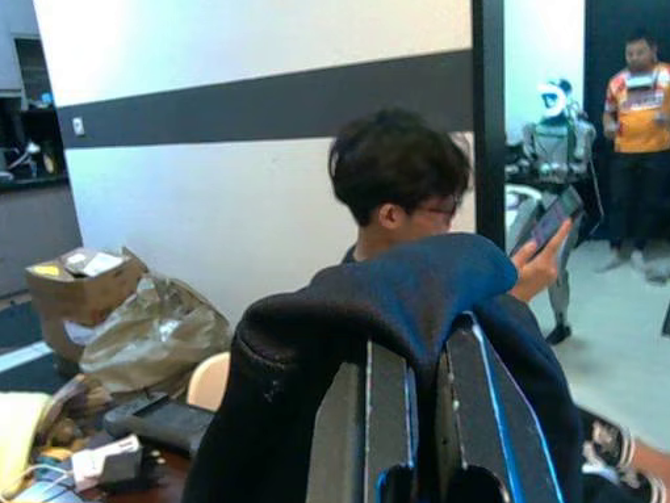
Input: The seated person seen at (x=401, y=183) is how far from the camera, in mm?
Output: About 764 mm
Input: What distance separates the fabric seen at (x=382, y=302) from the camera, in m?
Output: About 0.092 m
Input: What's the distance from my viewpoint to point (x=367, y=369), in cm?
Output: About 8.3 cm
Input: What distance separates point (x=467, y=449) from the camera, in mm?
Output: About 70 mm
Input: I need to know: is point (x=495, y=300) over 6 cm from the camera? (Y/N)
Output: Y
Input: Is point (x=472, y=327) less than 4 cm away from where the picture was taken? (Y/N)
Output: N
